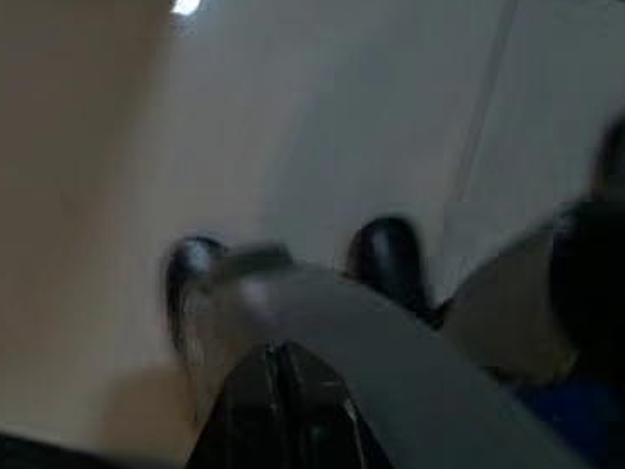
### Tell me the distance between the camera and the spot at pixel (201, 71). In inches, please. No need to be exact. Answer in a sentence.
Its depth is about 25 inches.

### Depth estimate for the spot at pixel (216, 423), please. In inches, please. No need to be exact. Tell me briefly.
3 inches from the camera.

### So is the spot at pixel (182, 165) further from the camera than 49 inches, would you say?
no

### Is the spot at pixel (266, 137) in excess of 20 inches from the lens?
yes

